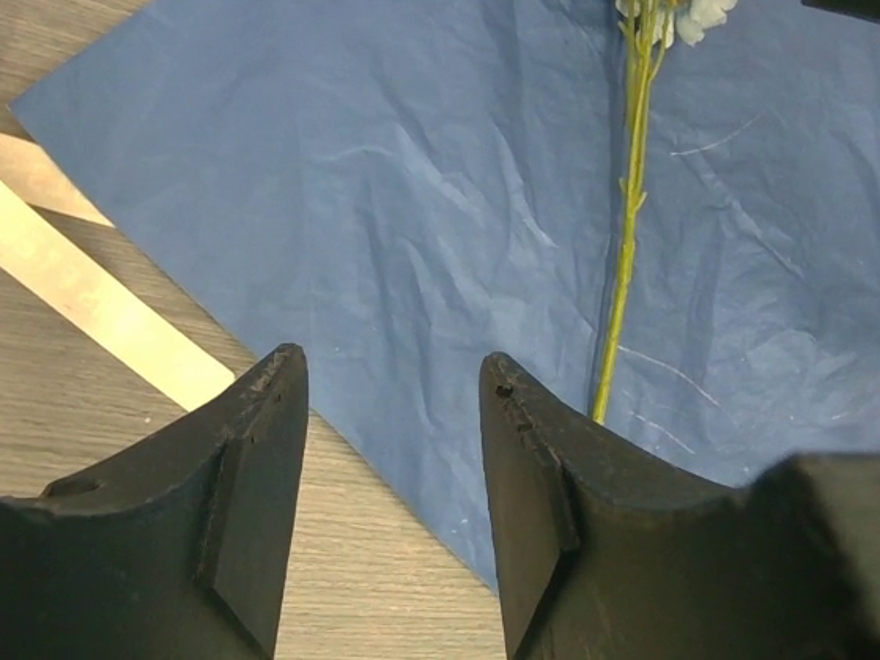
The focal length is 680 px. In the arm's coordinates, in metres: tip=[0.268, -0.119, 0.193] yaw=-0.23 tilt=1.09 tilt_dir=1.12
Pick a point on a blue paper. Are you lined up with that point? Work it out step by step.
Blue paper: pixel (339, 131)
Where the gripper would land if it went straight down: (247, 386)
Error right in the picture ≈ 0.039 m
Error up in the picture ≈ 0.125 m
Picture right, in the arm's axes = (cos(yaw), sin(yaw)) = (cos(-0.23), sin(-0.23)) = (0.974, -0.228)
Picture up, in the arm's axes = (-sin(yaw), cos(yaw)) = (0.228, 0.974)
Move = error right * picture right + error up * picture up = 0.039 * (0.974, -0.228) + 0.125 * (0.228, 0.974) = (0.066, 0.113) m
Target = tip + move = (0.268, -0.119) + (0.066, 0.113) = (0.334, -0.006) m
Distance to move = sqrt(0.066^2 + 0.113^2) = 0.131 m
Lined up (within 0.02 m)? 0.131 >= 0.02, so no
